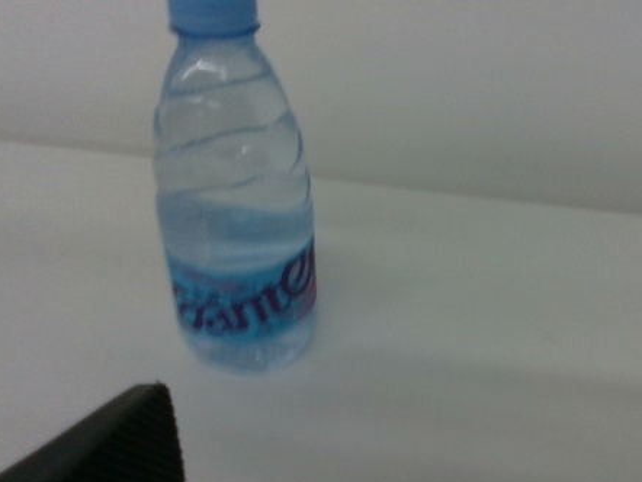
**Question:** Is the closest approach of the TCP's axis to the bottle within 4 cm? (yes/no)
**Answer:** no

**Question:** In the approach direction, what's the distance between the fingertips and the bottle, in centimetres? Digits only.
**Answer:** 15.2

